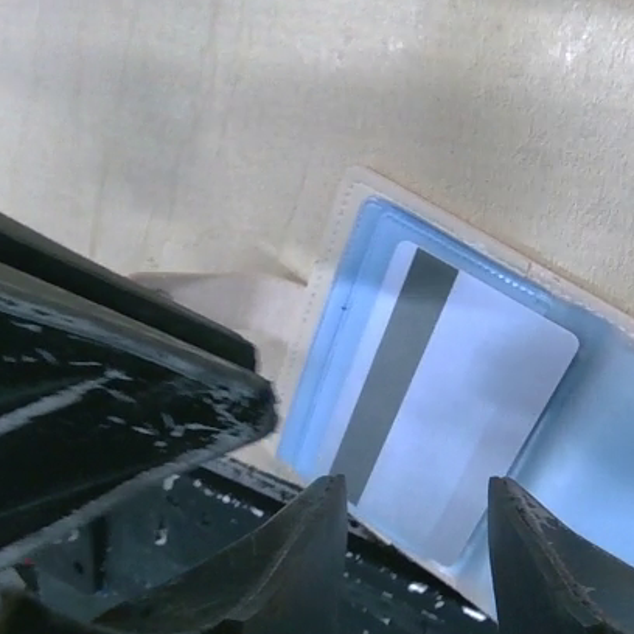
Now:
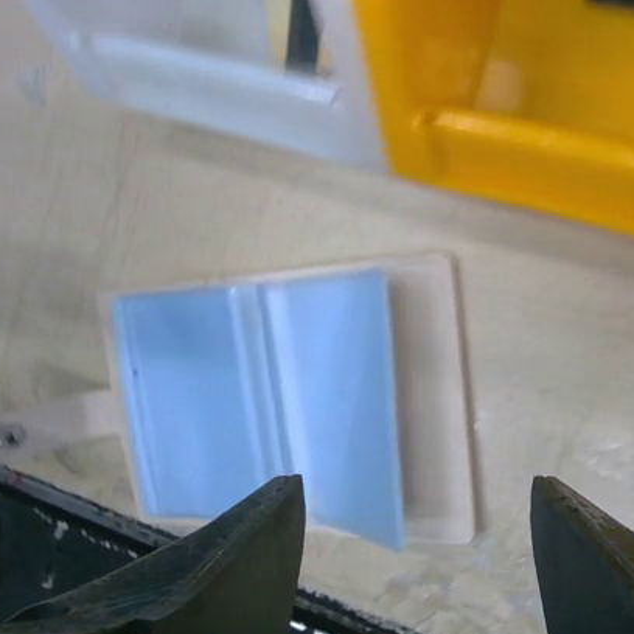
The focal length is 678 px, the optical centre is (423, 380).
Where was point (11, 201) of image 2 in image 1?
[78, 56]
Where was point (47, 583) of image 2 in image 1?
[160, 540]
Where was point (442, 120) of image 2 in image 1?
out of view
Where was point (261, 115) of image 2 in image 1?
out of view
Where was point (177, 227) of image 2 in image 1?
[298, 65]
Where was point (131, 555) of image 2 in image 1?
[256, 514]
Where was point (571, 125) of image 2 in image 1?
out of view
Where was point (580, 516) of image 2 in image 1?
on the gripper
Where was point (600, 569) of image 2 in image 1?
on the gripper
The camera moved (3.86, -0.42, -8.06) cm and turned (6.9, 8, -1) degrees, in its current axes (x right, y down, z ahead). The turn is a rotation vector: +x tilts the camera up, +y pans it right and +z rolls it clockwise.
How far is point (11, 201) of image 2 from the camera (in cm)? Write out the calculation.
Same point in image 1: (78, 56)
Lens distortion: small
Corrected for the turn = (78, 56) rotated by (-6.9, -8, 1) degrees = (-24, 122)
Shift in y = 122 - 201 = -79 px
Pixels from centre = 122 - 380 = -258 px
Depth = (focal length * move down - pixels from centre * move ahead) / shift = (678 * (-0.42) - (-258) * (-8.06)) / (-79) = (-284.76 - 2079.48) / (-79) = -2364.24 / (-79) = 29.9 cm
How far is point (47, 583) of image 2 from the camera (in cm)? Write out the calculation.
Same point in image 1: (160, 540)
Lens distortion: small
Corrected for the turn = (160, 540) rotated by (-6.9, -8, 1) degrees = (27, 638)
Shift in y = 638 - 583 = 55 px
Pixels from centre = 638 - 380 = 258 px
Depth = (focal length * move down - pixels from centre * move ahead) / shift = (678 * (-0.42) - 258 * (-8.06)) / 55 = (-284.76 - (-2079.48)) / 55 = 1794.72 / 55 = 32.6 cm
